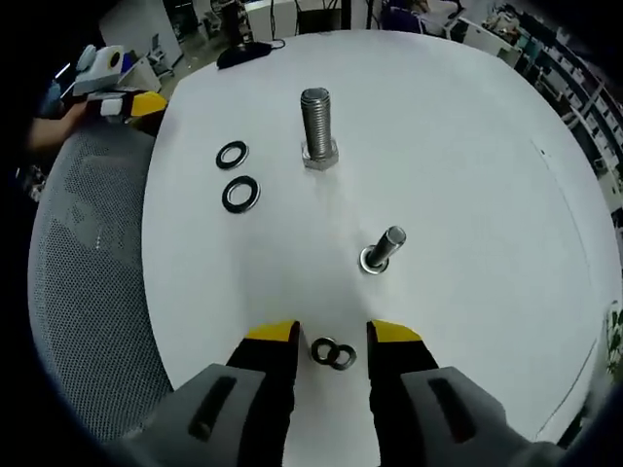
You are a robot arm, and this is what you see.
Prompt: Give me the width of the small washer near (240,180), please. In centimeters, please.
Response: 3.4cm wide.

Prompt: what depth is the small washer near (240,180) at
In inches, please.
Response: The depth is 6.6in.

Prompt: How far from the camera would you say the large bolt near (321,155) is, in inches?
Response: Looks like 6.2in.

